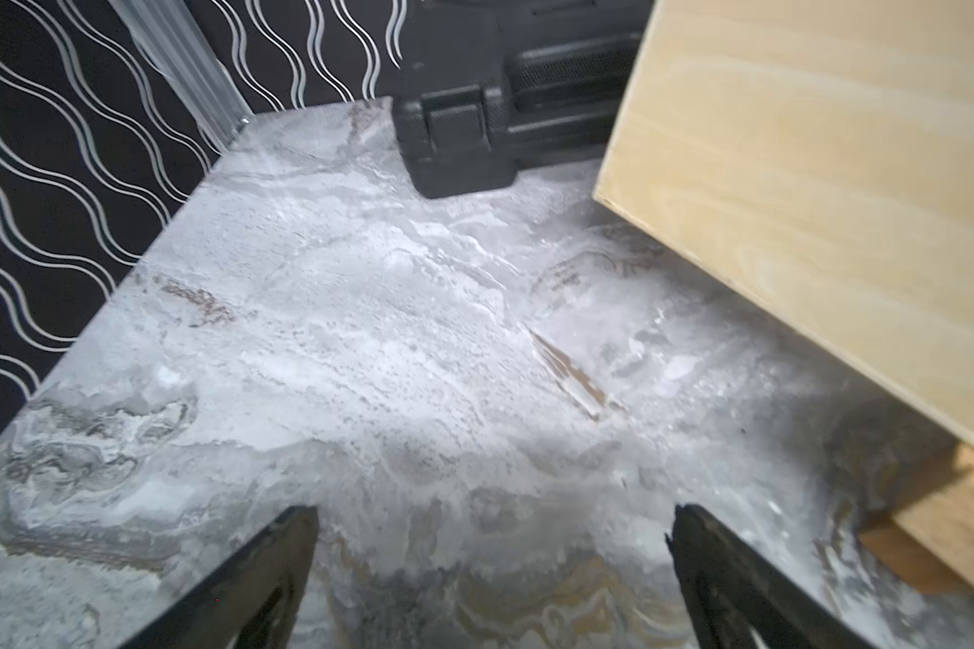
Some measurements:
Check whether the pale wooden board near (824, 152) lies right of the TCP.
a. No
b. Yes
b
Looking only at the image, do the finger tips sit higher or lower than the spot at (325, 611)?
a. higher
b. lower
a
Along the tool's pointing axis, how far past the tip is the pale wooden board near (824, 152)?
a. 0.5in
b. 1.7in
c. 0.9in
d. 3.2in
b
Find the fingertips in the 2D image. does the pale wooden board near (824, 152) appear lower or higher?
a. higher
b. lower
a
